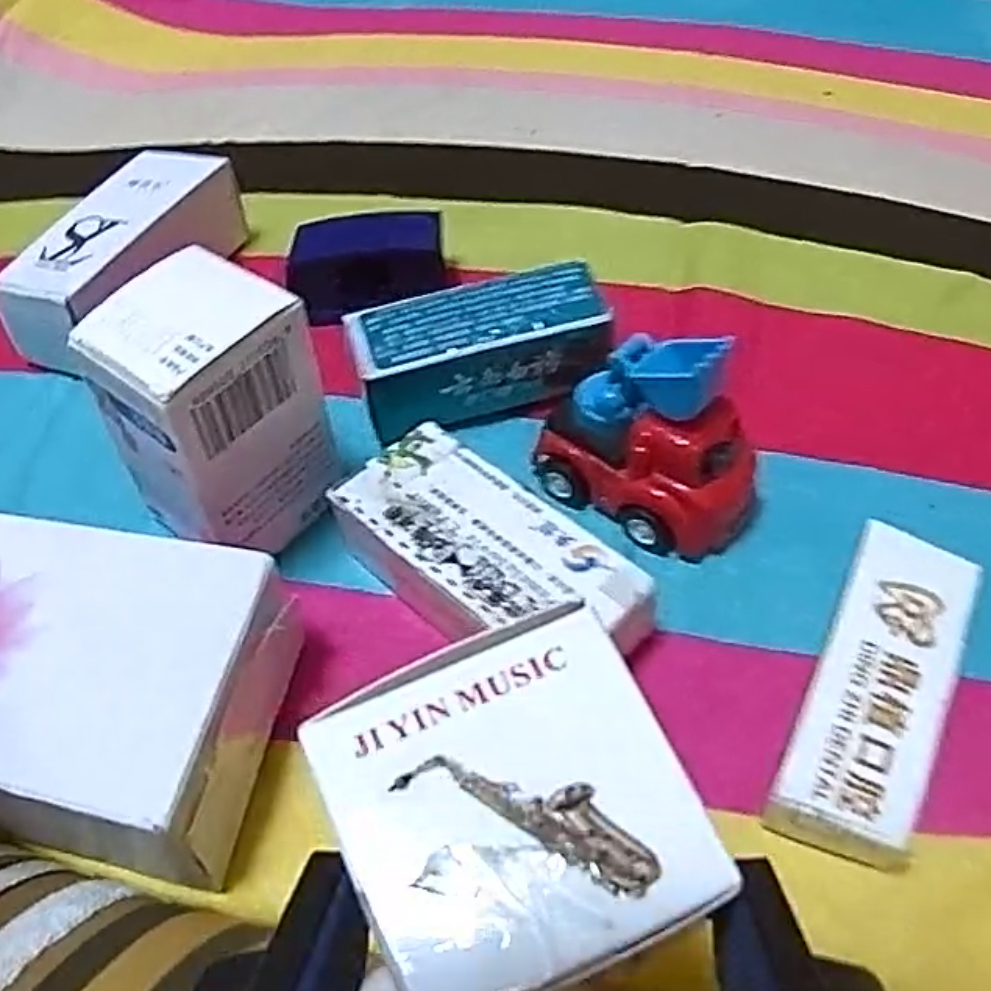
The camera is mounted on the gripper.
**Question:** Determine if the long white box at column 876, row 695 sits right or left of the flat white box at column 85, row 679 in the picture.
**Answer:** right

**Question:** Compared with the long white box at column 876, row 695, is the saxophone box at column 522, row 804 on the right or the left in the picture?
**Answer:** left

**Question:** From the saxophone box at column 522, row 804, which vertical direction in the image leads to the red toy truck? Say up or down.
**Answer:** up

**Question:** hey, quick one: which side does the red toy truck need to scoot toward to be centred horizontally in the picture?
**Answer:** left

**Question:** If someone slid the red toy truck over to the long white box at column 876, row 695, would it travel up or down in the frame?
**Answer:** down

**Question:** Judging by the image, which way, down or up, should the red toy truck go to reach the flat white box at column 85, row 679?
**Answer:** down

